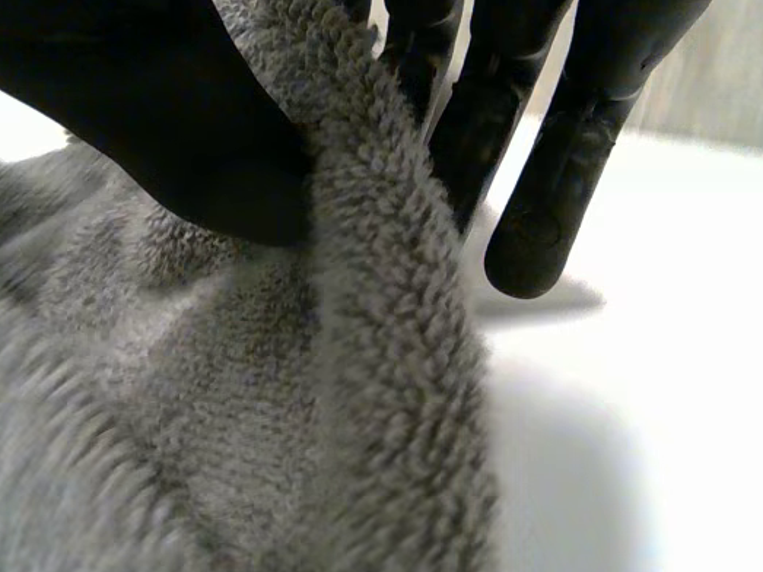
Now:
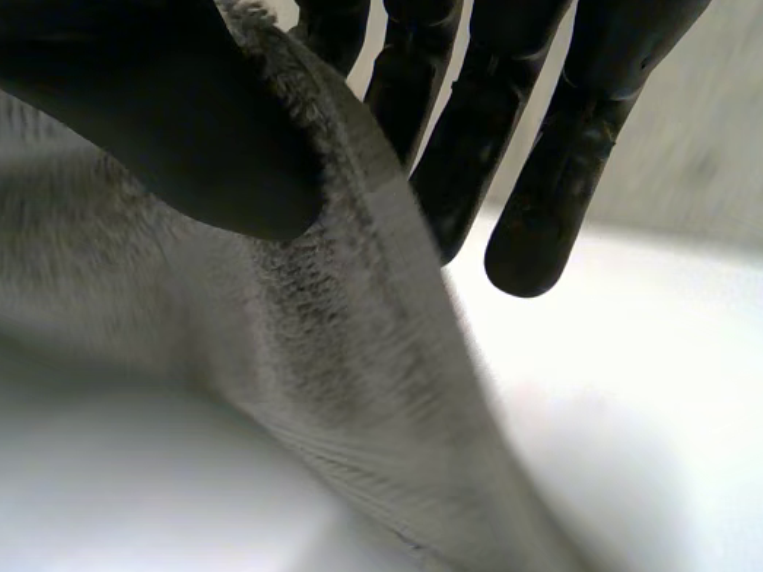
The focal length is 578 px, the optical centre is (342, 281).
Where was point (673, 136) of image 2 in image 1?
out of view
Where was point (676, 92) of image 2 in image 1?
out of view
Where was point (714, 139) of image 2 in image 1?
out of view
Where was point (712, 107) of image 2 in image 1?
out of view
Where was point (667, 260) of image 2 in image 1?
out of view
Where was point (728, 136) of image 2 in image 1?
out of view
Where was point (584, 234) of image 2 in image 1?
out of view
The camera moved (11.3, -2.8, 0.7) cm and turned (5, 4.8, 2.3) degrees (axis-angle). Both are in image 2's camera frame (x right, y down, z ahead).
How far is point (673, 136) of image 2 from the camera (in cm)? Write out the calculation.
Match in image 1: out of view, so can't triangulate
Depth by eye ≈ 51.4 cm
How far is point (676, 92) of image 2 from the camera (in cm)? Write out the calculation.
Match in image 1: out of view, so can't triangulate
Depth by eye ≈ 50.3 cm
